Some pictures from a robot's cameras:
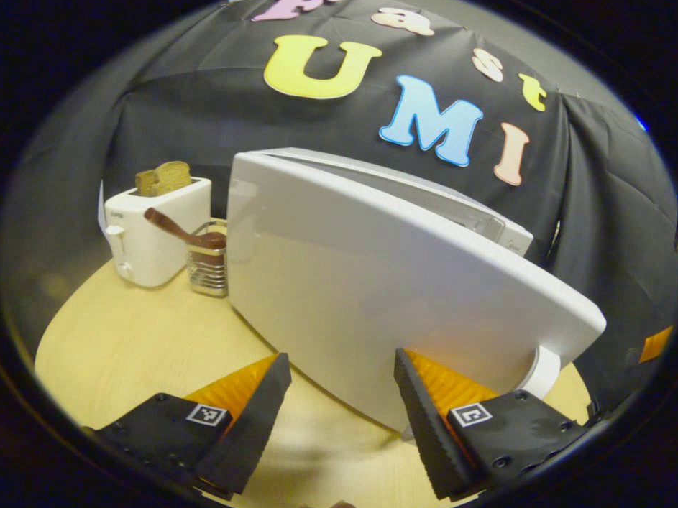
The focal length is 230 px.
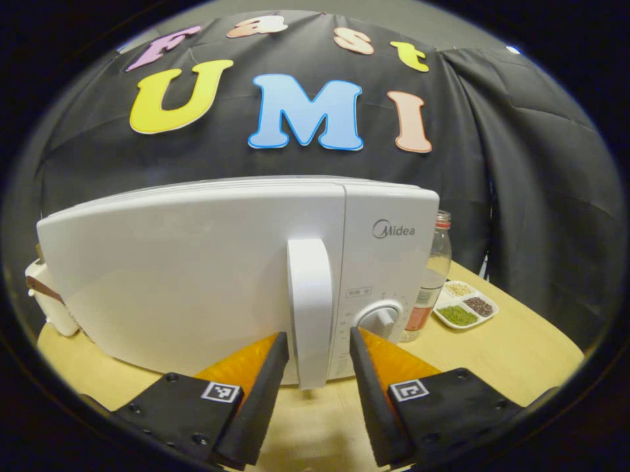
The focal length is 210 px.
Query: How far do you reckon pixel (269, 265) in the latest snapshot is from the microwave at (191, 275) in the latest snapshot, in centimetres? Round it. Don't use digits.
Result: Six centimetres
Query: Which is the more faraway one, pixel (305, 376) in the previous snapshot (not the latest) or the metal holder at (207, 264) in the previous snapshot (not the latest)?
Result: The metal holder at (207, 264) in the previous snapshot (not the latest)
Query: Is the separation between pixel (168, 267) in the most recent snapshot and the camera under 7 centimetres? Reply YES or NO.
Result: NO
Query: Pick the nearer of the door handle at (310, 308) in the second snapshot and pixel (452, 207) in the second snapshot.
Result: The door handle at (310, 308) in the second snapshot
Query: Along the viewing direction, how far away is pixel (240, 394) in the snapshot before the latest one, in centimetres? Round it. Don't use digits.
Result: Eight centimetres
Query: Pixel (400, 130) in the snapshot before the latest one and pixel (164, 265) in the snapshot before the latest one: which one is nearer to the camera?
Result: Pixel (164, 265) in the snapshot before the latest one
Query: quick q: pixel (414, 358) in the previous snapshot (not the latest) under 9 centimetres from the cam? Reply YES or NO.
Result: NO
